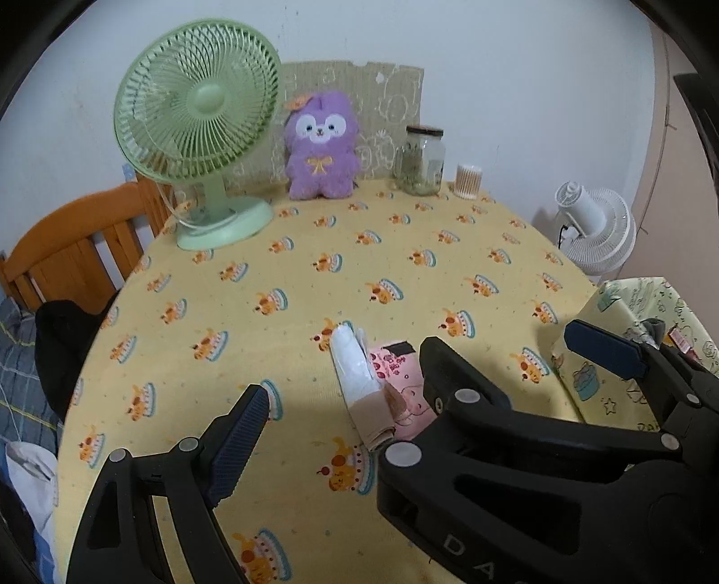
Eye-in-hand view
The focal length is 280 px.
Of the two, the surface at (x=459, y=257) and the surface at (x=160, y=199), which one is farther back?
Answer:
I think the surface at (x=160, y=199).
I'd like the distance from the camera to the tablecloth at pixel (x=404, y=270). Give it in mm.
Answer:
Its depth is about 318 mm.
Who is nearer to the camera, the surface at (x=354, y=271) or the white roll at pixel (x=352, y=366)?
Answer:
The white roll at pixel (x=352, y=366), it seems.
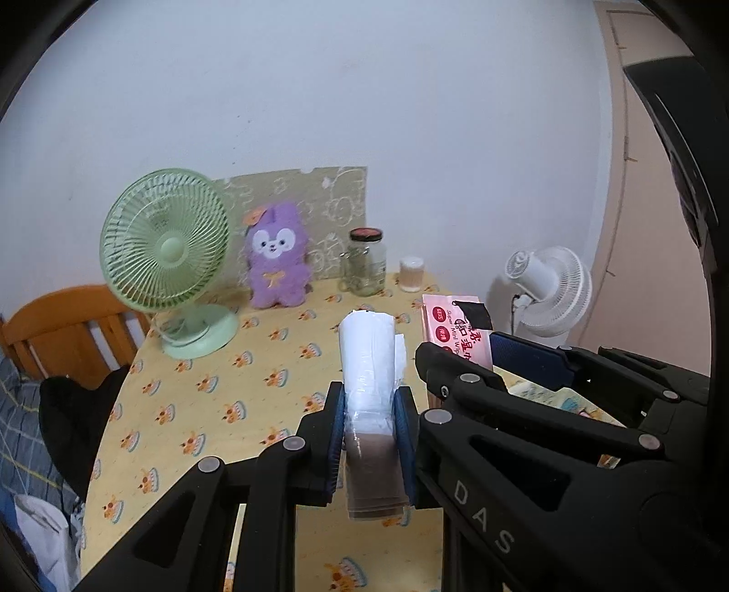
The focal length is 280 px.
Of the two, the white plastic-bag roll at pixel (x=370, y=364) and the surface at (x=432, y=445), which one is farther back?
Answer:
I think the white plastic-bag roll at pixel (x=370, y=364).
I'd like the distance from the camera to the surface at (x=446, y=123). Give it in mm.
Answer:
Its depth is about 571 mm.
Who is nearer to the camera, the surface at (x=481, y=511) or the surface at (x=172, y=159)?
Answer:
The surface at (x=481, y=511), it seems.
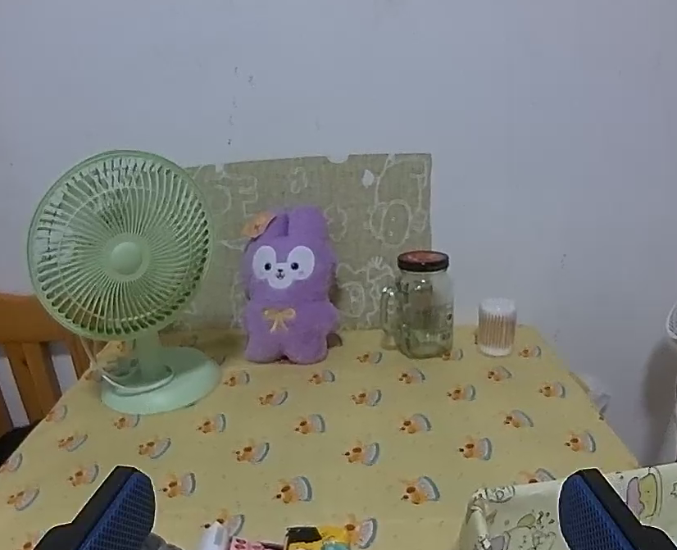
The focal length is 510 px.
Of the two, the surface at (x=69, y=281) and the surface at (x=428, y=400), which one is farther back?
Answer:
I think the surface at (x=428, y=400).
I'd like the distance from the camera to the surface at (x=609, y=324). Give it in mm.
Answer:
Its depth is about 809 mm.
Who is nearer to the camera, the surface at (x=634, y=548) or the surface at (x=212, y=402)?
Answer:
The surface at (x=634, y=548), it seems.
